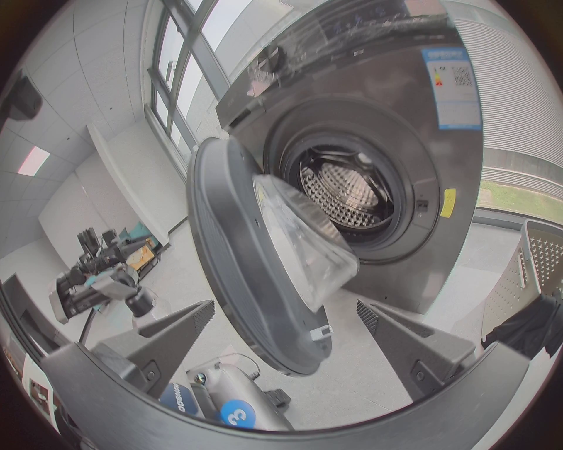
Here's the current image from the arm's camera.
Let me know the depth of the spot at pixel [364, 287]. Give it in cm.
50.3 centimetres

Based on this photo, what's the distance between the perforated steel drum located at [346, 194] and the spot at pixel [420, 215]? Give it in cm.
39.1 centimetres

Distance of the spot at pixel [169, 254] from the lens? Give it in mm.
2175 millimetres

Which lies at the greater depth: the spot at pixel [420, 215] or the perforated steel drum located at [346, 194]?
the perforated steel drum located at [346, 194]

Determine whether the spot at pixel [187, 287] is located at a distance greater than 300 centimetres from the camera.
no

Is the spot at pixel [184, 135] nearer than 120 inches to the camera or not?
yes

